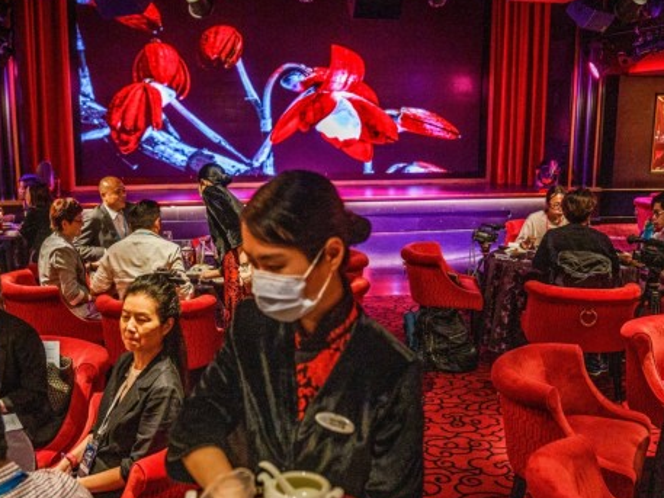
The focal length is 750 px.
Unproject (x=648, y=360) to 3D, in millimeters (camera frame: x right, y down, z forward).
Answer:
(1401, 497, 3358)

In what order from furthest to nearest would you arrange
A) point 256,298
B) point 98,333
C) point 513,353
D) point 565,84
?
point 565,84 > point 98,333 > point 513,353 > point 256,298

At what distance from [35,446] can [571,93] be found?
11.2 meters

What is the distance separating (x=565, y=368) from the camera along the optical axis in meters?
3.22

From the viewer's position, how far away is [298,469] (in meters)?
1.22

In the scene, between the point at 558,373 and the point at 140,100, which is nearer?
the point at 558,373

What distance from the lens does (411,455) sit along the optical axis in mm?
1203

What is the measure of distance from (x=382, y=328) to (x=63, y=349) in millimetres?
2329

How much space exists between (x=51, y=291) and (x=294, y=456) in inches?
133

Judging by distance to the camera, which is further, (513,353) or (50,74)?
(50,74)

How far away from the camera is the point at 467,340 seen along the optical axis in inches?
216

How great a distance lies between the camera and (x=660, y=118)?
13.3 metres

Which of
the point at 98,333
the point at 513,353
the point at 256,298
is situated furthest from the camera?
the point at 98,333

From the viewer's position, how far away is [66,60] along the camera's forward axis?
10430mm

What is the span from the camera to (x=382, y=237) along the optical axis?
34.1 ft

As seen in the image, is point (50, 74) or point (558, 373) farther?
point (50, 74)

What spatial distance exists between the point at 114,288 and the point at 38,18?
23.3 ft

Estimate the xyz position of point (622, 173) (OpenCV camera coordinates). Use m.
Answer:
(4.99, -1.29, 13.13)

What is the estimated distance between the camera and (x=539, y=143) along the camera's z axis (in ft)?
39.9

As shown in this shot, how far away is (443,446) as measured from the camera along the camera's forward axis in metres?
4.08

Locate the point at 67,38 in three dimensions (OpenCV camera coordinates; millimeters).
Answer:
(-3692, -2937, 10417)

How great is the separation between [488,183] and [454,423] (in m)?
8.23

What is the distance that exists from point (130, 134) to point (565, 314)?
26.2ft
